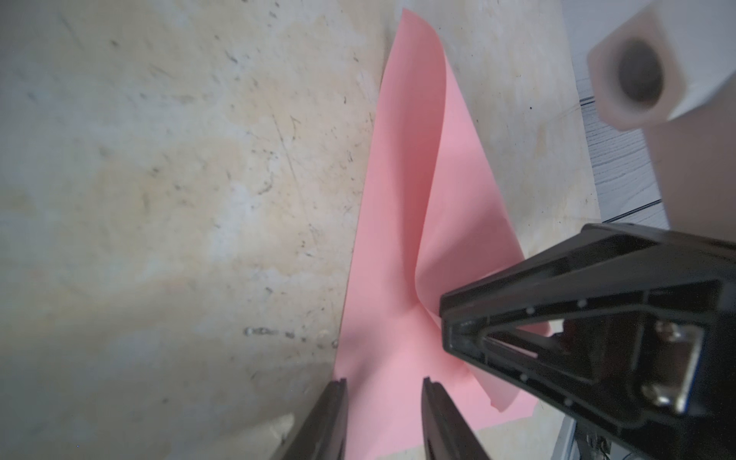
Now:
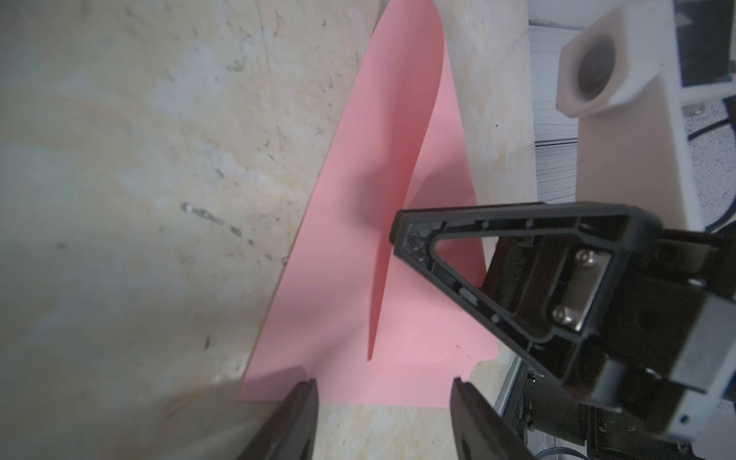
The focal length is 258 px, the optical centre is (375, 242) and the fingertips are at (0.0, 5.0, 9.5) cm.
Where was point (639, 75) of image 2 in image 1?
[704, 82]
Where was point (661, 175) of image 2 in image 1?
out of view
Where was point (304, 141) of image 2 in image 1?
[335, 225]
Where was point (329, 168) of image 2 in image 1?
[360, 240]
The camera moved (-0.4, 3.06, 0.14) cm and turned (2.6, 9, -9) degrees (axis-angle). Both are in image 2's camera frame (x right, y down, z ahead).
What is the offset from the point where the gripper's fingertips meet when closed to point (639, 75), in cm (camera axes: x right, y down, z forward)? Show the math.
Match in image 1: (704, 82)
Lens distortion: small
With the camera's turn undone = (704, 82) rotated by (-2.6, -9, 9) degrees = (625, 162)
Shift in y = 162 - 75 = 87 px
Pixels from centre = 162 - 242 = -80 px
Depth = (focal length * move down - pixels from centre * move ahead) / shift = (258 * 3.06 - (-80) * 0.14) / 87 = (789.48 - (-11.2)) / 87 = 800.68 / 87 = 9.2 cm
Right of the camera: about 9.4 cm
Down from the camera: about -5.6 cm
Offset = (right, down, depth) - fingertips = (9.4, -5.6, 9.2) - (0.0, 5.0, 9.5) = (9.4, -10.6, -0.3) cm
Would the fingertips close on that exact spot? no
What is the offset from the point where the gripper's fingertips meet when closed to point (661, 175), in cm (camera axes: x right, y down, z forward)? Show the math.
Match in image 1: out of view, so can't triangulate
Depth by eye: about 9.5 cm
Right of the camera: about 10.5 cm
Down from the camera: about -2.3 cm
Offset = (right, down, depth) - fingertips = (10.5, -2.3, 9.5) - (0.0, 5.0, 9.5) = (10.5, -7.3, 0.0) cm
Would the fingertips close on that exact spot? no
